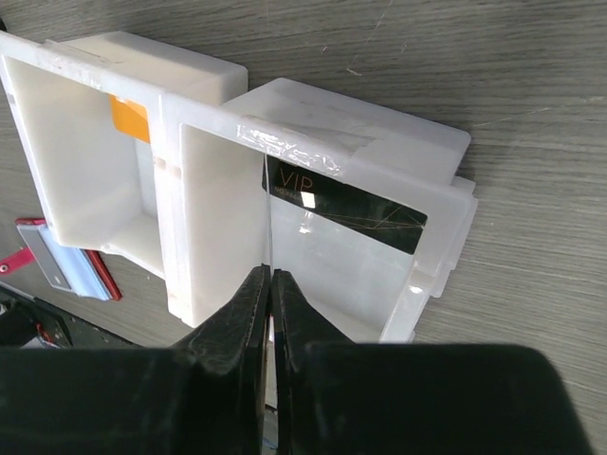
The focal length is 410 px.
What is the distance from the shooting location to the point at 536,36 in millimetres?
161

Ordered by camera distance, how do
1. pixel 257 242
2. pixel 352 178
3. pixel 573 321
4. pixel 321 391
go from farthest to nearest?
pixel 257 242
pixel 573 321
pixel 352 178
pixel 321 391

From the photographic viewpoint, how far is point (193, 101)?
15.5 cm

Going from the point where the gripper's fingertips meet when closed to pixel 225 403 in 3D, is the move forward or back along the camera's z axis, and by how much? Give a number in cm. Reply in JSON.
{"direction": "back", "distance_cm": 10.0}

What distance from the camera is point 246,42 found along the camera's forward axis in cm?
21.9

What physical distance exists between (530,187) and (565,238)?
0.029 metres

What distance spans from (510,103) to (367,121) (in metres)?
0.059

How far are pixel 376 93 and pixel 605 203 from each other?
10.9cm

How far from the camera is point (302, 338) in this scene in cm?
8.1

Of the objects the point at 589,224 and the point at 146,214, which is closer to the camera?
the point at 589,224

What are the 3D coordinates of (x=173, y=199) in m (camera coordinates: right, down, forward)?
(-0.062, -0.013, 0.190)

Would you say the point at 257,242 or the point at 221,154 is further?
the point at 257,242

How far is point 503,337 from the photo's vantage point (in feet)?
0.775

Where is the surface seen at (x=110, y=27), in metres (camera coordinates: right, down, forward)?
(-0.127, -0.132, 0.260)

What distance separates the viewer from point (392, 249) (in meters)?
0.242

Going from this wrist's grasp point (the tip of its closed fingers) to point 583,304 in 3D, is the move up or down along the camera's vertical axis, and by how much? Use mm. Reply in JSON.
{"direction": "down", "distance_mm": 20}

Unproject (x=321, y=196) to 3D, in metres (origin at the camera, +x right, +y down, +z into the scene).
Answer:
(0.009, -0.016, 0.211)

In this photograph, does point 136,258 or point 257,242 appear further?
point 136,258

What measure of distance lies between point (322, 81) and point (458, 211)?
0.375 feet

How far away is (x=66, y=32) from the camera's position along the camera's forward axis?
11.12 inches

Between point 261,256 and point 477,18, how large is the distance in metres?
0.194

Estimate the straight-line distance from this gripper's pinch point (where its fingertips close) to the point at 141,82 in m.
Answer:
0.095

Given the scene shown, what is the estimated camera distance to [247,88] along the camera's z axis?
231 mm

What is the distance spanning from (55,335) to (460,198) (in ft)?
2.231

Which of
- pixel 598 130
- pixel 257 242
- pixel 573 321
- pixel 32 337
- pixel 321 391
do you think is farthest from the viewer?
pixel 32 337

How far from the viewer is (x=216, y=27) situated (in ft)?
0.732

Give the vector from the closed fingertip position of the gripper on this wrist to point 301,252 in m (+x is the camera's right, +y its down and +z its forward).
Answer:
(0.011, 0.000, 0.130)
